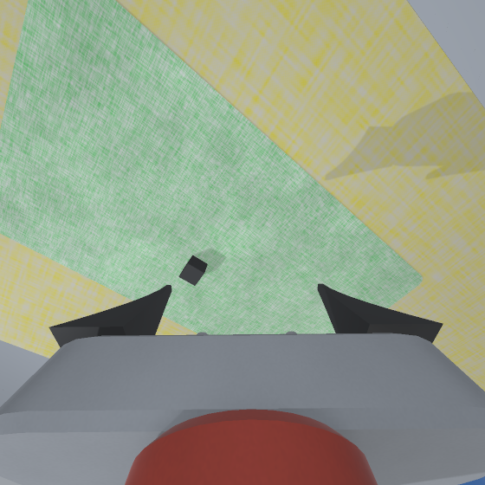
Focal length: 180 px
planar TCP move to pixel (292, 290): 2.9 inches to the right, 3.7 inches down.
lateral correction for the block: 2.5 inches to the left.
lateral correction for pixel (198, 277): Left.
